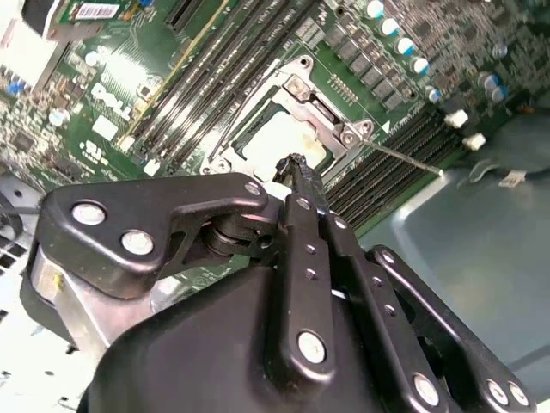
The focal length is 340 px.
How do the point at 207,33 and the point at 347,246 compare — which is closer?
the point at 347,246

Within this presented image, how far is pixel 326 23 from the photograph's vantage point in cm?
18.9

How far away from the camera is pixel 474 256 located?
180 mm

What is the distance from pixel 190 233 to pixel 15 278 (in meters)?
0.237

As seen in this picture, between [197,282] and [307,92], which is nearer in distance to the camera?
[307,92]

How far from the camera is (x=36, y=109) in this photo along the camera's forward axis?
0.701 ft

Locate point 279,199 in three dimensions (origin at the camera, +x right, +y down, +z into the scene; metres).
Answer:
(0.002, -0.002, 0.132)

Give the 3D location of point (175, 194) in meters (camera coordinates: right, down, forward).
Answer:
(-0.026, -0.003, 0.092)

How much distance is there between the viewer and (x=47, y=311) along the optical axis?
3.12 inches

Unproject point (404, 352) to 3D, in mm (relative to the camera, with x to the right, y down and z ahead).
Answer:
(28, 32, 73)

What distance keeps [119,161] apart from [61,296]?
0.177 meters

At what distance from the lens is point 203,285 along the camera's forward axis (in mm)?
287

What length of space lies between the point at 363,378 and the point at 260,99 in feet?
0.565

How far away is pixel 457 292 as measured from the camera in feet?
0.571

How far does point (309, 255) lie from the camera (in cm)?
9.1

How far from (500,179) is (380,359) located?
0.172 metres

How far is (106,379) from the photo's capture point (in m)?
0.051

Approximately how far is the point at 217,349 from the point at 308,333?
0.018m

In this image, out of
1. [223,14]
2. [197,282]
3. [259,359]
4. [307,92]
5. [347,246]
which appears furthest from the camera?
[197,282]

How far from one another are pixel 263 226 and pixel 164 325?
0.186ft

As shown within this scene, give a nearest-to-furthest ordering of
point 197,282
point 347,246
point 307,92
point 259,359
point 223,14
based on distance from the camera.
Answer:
point 259,359 → point 347,246 → point 223,14 → point 307,92 → point 197,282

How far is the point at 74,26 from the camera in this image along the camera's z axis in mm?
146
